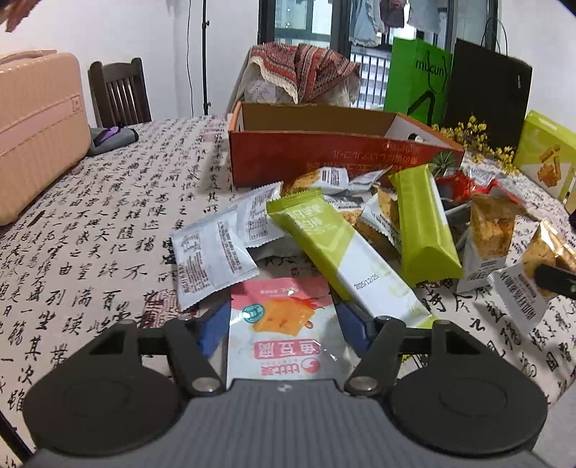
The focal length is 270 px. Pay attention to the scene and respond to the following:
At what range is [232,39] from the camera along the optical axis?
1.416m

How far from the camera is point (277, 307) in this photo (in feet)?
0.585

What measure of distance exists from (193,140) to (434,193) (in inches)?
17.52

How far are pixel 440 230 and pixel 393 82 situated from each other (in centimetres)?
61.7

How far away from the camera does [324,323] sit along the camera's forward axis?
17.1cm

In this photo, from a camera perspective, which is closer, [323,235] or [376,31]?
[323,235]

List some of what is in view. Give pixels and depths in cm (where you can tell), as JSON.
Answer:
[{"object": "pink case", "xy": [36, 133]}, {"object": "orange cardboard box", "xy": [324, 158], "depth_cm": 30.8}, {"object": "grey sachet", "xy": [211, 259], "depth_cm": 19.2}, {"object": "tablecloth", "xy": [90, 230], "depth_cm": 24.2}]

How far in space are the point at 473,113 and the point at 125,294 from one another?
2.830 ft

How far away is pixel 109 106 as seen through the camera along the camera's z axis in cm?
67.0

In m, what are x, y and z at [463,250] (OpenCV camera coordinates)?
(0.155, 0.010, 0.197)

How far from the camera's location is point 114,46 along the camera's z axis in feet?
2.199

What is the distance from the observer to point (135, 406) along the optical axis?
45 mm

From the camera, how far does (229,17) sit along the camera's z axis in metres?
1.308

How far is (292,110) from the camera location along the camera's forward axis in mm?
471

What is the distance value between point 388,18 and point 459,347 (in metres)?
3.602

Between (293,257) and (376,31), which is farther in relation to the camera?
(376,31)

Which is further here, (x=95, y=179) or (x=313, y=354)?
(x=95, y=179)

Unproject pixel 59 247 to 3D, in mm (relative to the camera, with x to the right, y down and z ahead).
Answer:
(-248, 8, 218)
